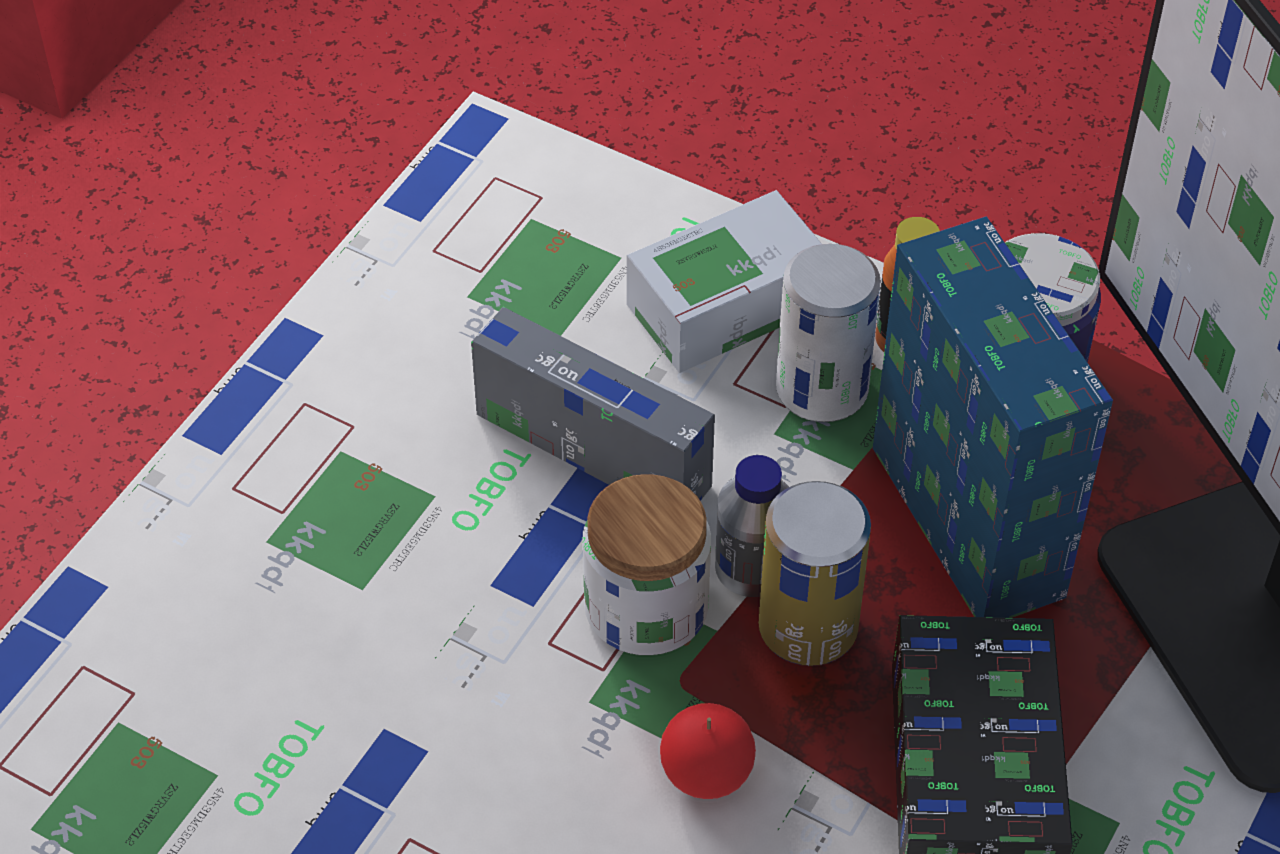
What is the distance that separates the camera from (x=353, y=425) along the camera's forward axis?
70.80 inches

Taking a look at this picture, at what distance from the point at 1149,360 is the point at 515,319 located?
125.1 cm

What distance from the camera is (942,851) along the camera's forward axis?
153.3 cm

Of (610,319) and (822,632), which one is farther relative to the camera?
(610,319)

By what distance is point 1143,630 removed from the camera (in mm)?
1683

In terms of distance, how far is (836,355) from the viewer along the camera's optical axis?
1739 mm

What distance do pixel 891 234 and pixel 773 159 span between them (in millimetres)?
178

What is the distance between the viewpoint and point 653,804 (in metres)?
1.610

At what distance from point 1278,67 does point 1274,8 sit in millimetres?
1792

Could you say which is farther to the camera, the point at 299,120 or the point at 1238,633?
the point at 299,120

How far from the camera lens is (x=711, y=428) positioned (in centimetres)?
170.8

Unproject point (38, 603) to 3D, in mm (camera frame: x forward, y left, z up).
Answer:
(1704, 403, -118)

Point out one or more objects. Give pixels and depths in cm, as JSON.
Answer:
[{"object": "can", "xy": [827, 332], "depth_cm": 172.0}]

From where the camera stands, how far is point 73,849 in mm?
1590

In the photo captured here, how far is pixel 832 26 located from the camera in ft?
10.341

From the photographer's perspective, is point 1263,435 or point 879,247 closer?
point 1263,435

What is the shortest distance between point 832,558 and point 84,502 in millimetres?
1324

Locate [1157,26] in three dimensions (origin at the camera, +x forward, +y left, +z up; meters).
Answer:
(1.584, -0.322, 0.249)
